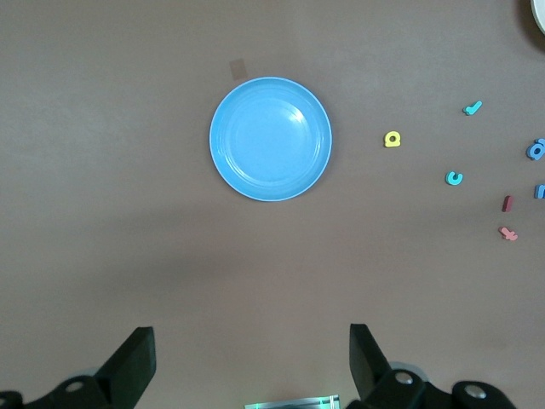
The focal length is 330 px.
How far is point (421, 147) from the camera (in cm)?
55.8
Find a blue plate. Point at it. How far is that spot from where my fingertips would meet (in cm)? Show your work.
Where the fingertips would meet: at (254, 333), depth ~ 16.4 cm
Blue plate: at (271, 141), depth ~ 55.0 cm
Ahead = object depth - fingertip depth = 55.0 - 16.4 = 38.6 cm
Right of the fingertips ~ 0.4 cm
Down from the fingertips ~ -17.4 cm
Straight-line distance = sqrt(ahead**2 + right**2 + down**2) = sqrt(38.6**2 + 0.4**2 + (-17.4)**2) = 42.3 cm
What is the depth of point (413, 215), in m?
0.584
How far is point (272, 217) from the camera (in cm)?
58.4
